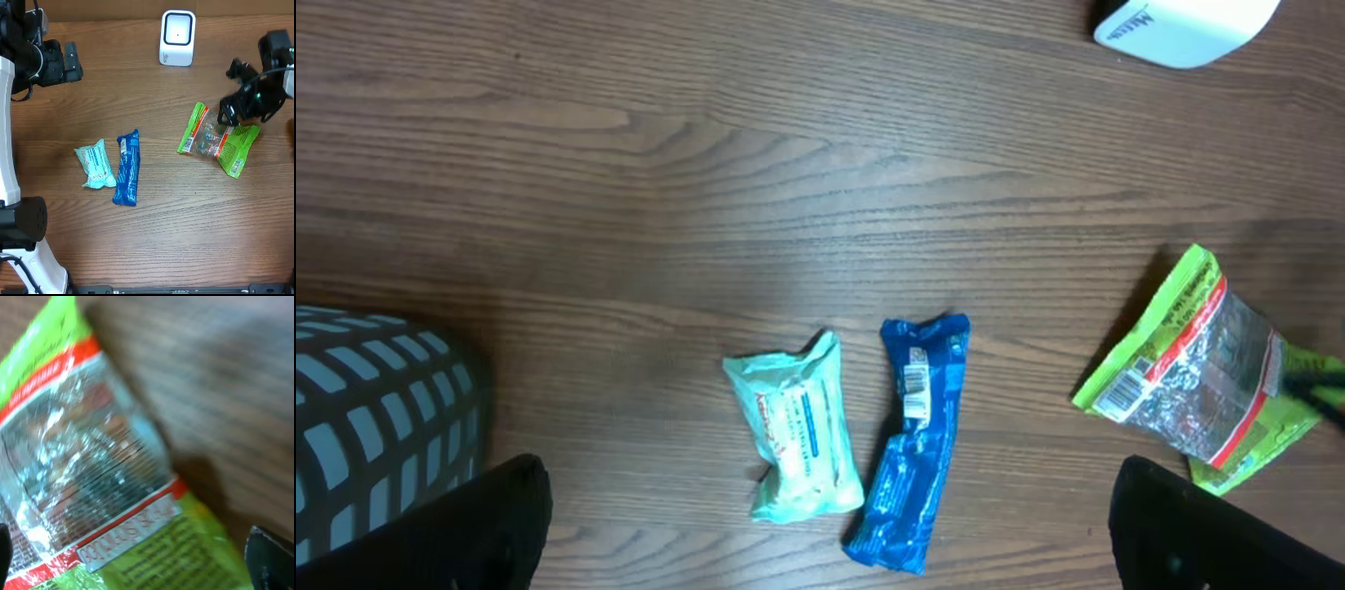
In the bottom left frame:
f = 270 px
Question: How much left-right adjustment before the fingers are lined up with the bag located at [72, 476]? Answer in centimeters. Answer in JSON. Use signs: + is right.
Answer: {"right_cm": -2.5}

